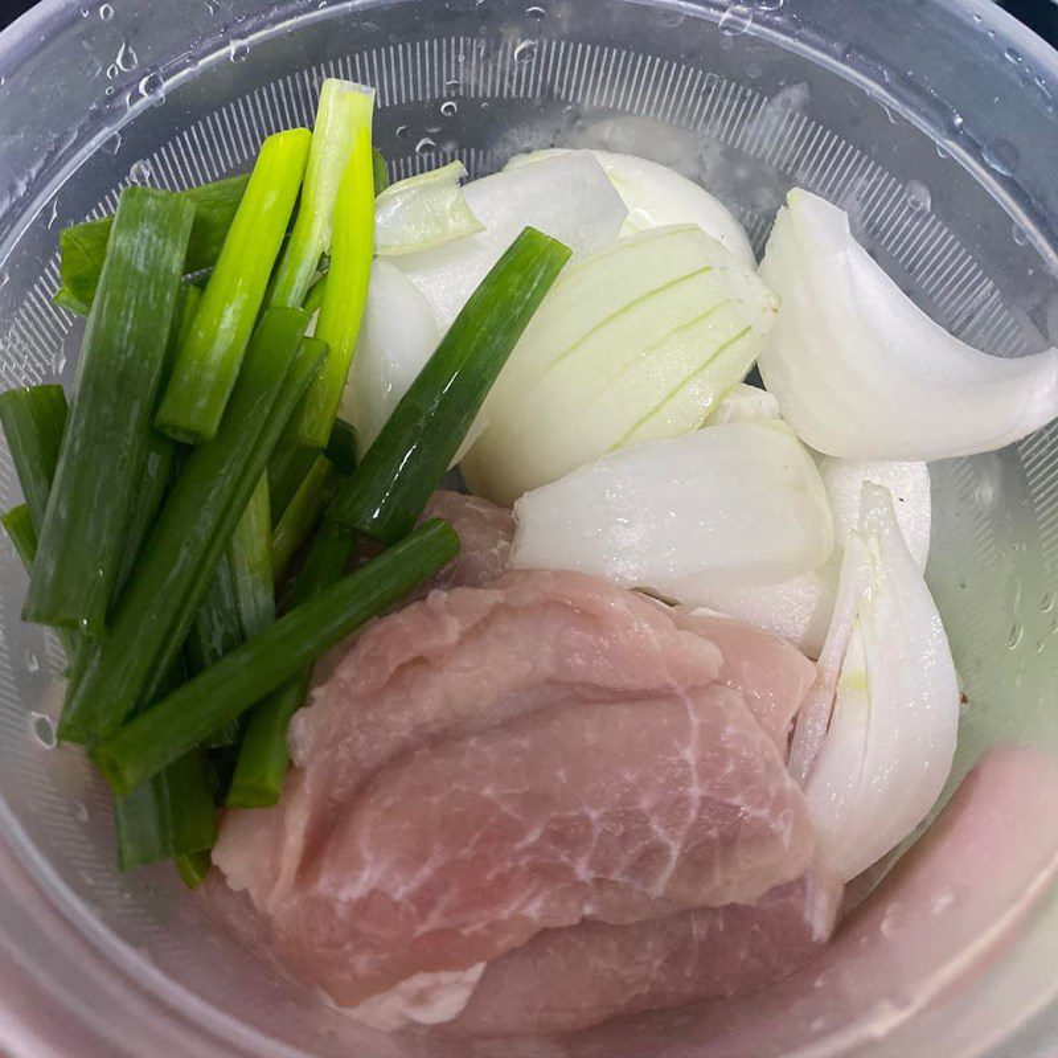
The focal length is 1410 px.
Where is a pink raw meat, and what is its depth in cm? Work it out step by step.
Pixel: (511, 783)
Endpoints: (214, 857), (796, 693)
Span in pixels = sqrt((796 - 214)^2 + (857 - 693)^2) = 605 px
Real span ≈ 8.6 cm
Depth = focal length * real span / span in pixels = 1410 * 8.6 / 605 = 20.0 cm
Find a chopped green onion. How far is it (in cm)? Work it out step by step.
Pixel: (111, 410)
Endpoints: (64, 624), (159, 192)
Span in pixels = sqrt((159 - 64)^2 + (624 - 192)^2) = 442 px
Real span ≈ 6.2 cm
Depth = focal length * real span / span in pixels = 1410 * 6.2 / 442 = 19.8 cm
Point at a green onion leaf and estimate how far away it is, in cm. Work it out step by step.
Pixel: (269, 659)
Endpoints: (105, 775), (451, 532)
Span in pixels = sqrt((451 - 105)^2 + (775 - 532)^2) = 423 px
Real span ≈ 5.9 cm
Depth = focal length * real span / span in pixels = 1410 * 5.9 / 423 = 19.7 cm
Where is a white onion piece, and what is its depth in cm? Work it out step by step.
Pixel: (885, 706)
Endpoints: (869, 865), (890, 495)
Span in pixels = sqrt((890 - 869)^2 + (865 - 495)^2) = 371 px
Real span ≈ 5.7 cm
Depth = focal length * real span / span in pixels = 1410 * 5.7 / 371 = 21.7 cm
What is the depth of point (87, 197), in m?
0.233
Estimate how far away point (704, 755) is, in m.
0.201
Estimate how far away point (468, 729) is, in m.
0.204
